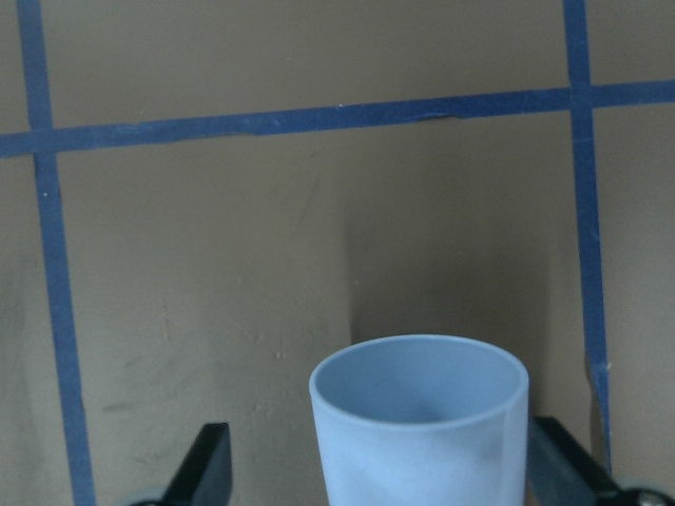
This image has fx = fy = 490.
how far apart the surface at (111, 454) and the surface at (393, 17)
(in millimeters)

224

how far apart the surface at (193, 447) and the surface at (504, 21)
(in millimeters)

200

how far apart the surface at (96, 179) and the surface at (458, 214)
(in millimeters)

154

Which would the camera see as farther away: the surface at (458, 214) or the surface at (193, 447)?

surface at (458, 214)

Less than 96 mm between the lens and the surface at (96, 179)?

Nope.

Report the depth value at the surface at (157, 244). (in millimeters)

208

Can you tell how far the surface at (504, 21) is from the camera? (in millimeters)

206

